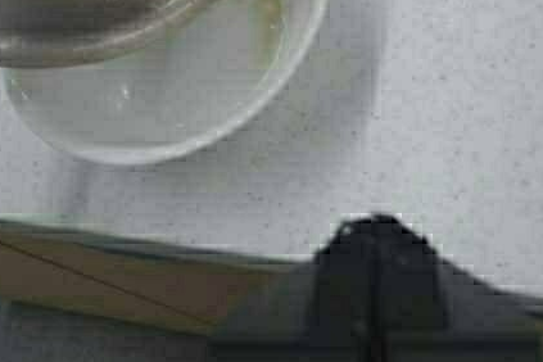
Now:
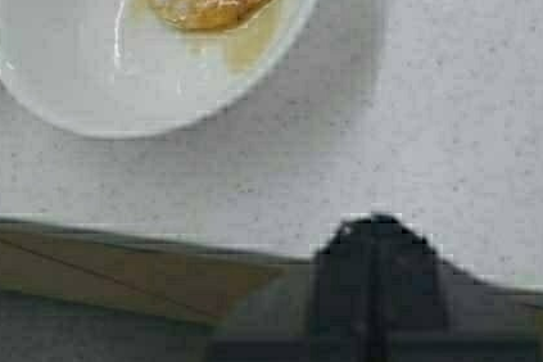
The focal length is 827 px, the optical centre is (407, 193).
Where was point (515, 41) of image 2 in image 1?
[514, 58]
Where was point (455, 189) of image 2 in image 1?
[455, 198]
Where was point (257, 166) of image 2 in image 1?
[267, 175]
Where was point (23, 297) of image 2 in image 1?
[33, 307]
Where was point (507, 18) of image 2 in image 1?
[507, 36]
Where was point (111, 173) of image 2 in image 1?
[127, 181]
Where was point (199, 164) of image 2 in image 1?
[212, 173]
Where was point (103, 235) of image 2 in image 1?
[119, 240]
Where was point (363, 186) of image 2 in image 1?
[368, 195]
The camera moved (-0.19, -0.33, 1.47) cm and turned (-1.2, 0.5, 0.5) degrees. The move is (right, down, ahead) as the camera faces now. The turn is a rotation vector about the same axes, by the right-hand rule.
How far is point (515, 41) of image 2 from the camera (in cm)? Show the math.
In image 1: (514, 58)
Lens distortion: small
Corrected for the turn = (514, 58) rotated by (1.2, -0.5, -0.5) degrees = (506, 39)
Shift in x = 506 - 515 = -9 px, too small to triangulate
Depth by eye ≈ 32.3 cm
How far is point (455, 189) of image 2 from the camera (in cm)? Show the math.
In image 1: (455, 198)
Lens distortion: small
Corrected for the turn = (455, 198) rotated by (1.2, -0.5, -0.5) degrees = (448, 180)
Shift in y = 180 - 189 = -9 px, too small to triangulate
Depth by eye ≈ 31.3 cm
